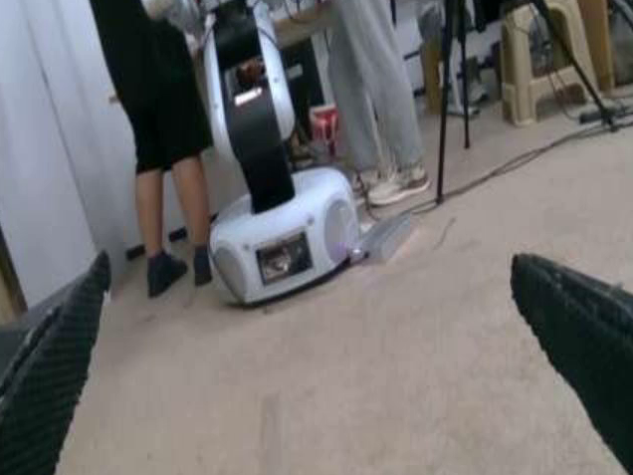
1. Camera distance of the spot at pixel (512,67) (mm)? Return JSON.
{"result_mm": 2358}
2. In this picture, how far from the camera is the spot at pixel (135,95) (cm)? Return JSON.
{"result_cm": 173.5}
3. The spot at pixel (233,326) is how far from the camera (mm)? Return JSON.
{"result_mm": 1362}
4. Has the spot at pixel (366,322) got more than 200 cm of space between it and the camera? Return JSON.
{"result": false}
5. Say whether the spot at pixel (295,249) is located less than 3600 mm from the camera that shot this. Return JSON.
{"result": true}
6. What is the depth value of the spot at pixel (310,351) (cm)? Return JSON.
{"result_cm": 110.7}
